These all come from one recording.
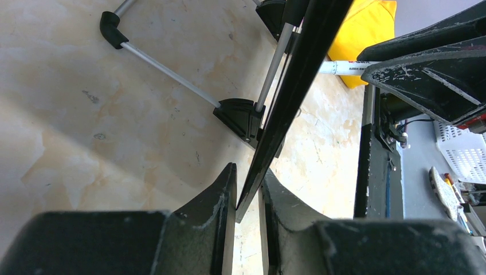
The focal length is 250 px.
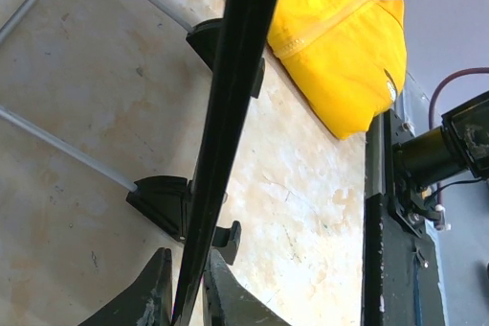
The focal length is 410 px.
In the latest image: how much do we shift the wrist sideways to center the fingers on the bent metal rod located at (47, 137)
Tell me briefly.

For the bent metal rod located at (47, 137): 7.1 centimetres to the left.

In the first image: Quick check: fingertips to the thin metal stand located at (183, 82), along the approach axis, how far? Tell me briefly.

8.1 centimetres more.

